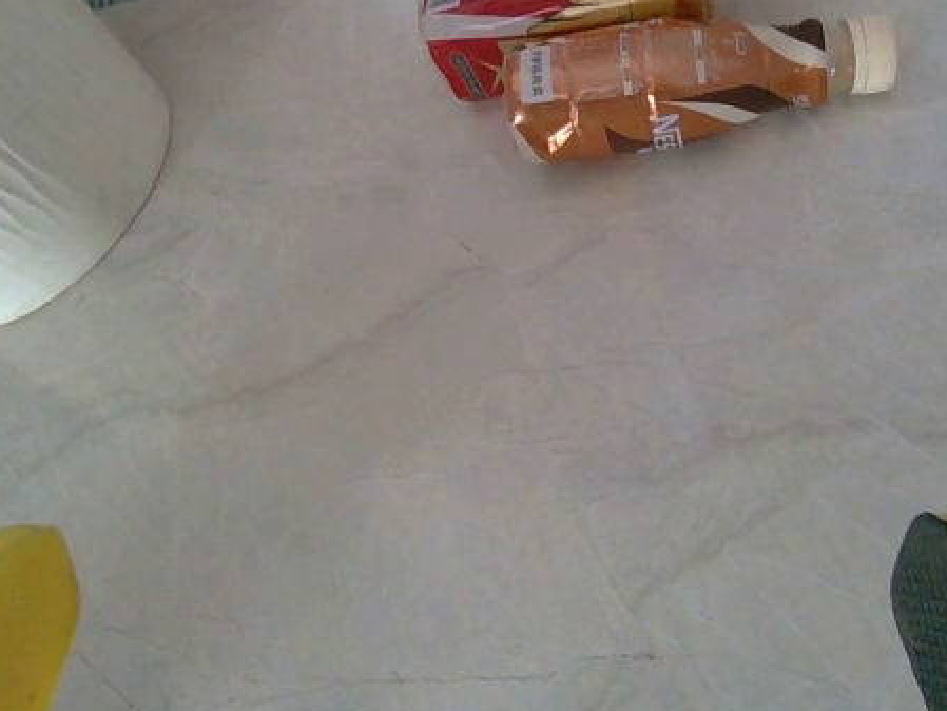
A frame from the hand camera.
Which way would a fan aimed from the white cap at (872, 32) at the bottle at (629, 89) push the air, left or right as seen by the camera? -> left
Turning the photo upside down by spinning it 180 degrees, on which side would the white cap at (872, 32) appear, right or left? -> left
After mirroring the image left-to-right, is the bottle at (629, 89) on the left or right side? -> left
